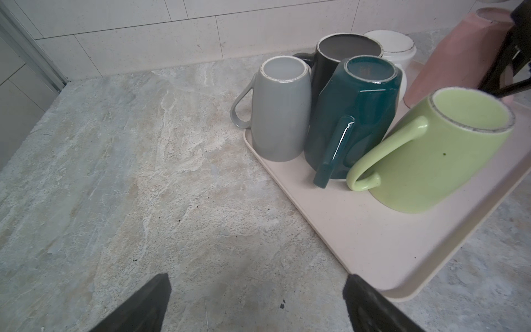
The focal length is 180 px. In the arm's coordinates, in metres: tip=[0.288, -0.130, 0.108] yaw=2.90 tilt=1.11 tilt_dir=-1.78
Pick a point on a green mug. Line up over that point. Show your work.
Green mug: at (452, 132)
Spot straight below the gripper: (260, 304)
Gap right in the image ≈ 0.156 m
Gap up in the image ≈ 0.096 m
Image right, in the arm's axes = (cos(yaw), sin(yaw)) = (cos(2.90), sin(2.90)) = (-0.971, 0.239)
Image up, in the arm's axes = (-sin(yaw), cos(yaw)) = (-0.239, -0.971)
Move = gap right · image right + gap up · image up = 0.156 · (-0.971, 0.239) + 0.096 · (-0.239, -0.971) = (-0.174, -0.056) m
Target = tip + move = (0.288, -0.130) + (-0.174, -0.056) = (0.114, -0.186) m
Length of the move = √((-0.174)² + (-0.056)²) = 0.183 m
Lined up to begin with (within 0.02 m)? 0.183 ≥ 0.02, so no
